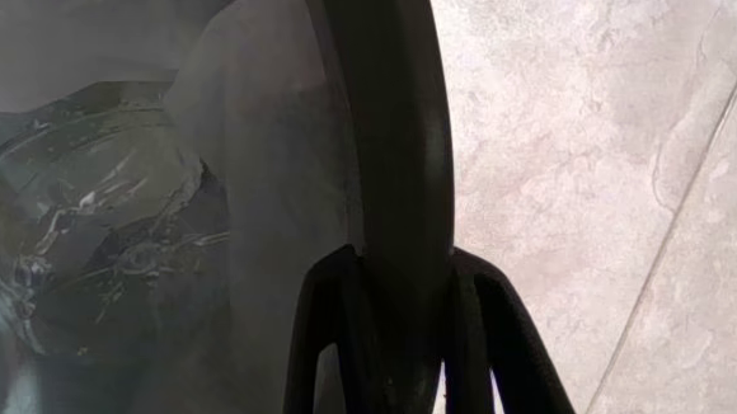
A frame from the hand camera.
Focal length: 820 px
For the point at (360, 23) versus the point at (728, 293), the deeper object is the point at (728, 293).
In camera coordinates, the point at (674, 102) has a depth of 17 in.
Of the point at (717, 229) and the point at (125, 200), the one nearer the lens is the point at (125, 200).
In this image, the depth of the point at (102, 401) is roughly 6 in.
In this image, the depth of the point at (694, 210) is roughly 18 in.
The straight-line distance between the point at (125, 200) and the point at (694, 210) is 14 in.
The point at (360, 23) and the point at (102, 401) sit about 4 in from each other.
